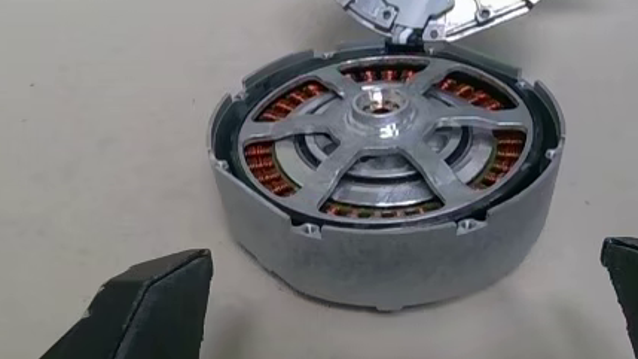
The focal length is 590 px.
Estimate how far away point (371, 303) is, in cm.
13.9
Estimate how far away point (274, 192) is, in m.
0.14
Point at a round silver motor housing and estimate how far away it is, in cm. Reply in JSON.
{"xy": [427, 253], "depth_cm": 12.9}
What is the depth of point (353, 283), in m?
0.14
